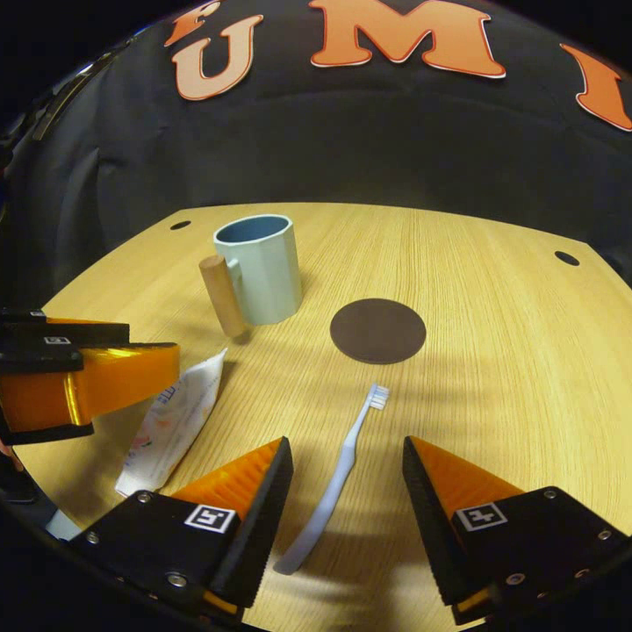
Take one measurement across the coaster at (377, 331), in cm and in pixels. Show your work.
Real size ≈ 9.0 cm
Edges: (330, 331), (426, 331)
Apparent size = 426 - 330 = 96 px
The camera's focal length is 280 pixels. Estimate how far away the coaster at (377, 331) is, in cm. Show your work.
Depth = focal length * real size / apparent size = 280 * 9.0 / 96 = 26.2 cm
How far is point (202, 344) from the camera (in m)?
0.25
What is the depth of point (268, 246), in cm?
21.1
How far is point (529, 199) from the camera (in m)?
0.44
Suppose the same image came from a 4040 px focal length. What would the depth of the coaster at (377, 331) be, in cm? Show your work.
Depth = focal length * real size / apparent size = 4040 * 9.0 / 96 = 378.8 cm
